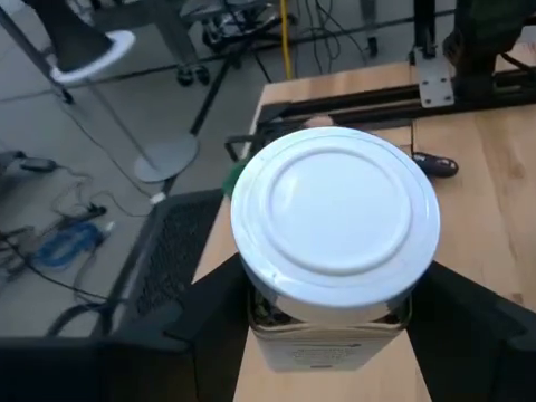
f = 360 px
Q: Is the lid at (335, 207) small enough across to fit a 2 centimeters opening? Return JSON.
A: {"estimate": false}
